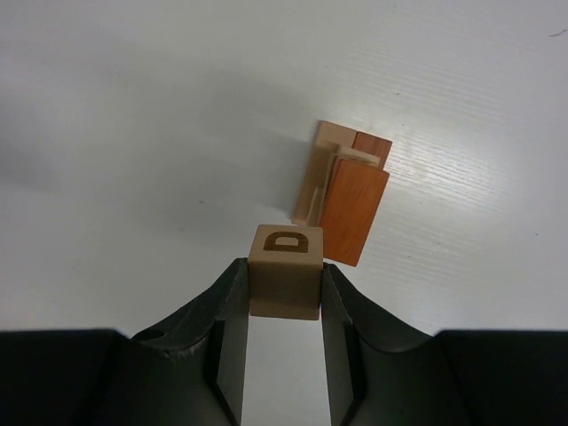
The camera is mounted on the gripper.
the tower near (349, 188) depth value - 20.5 centimetres
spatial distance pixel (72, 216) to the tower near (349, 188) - 27.0 centimetres
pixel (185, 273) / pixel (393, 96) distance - 24.4 centimetres
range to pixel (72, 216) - 32.6 centimetres
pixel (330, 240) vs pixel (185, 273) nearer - pixel (330, 240)
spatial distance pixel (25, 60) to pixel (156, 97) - 11.8 centimetres
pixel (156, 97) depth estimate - 29.7 centimetres
